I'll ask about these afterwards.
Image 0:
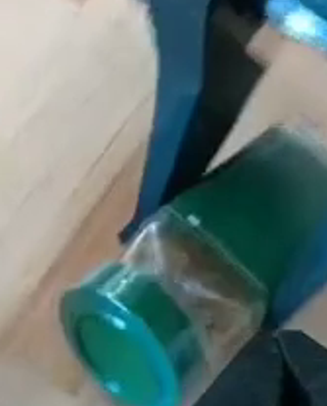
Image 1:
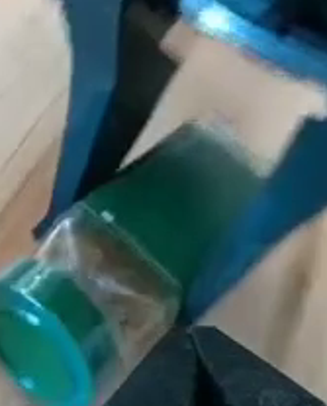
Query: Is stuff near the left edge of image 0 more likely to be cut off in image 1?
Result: Yes.
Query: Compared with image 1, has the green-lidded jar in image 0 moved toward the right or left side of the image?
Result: Right.
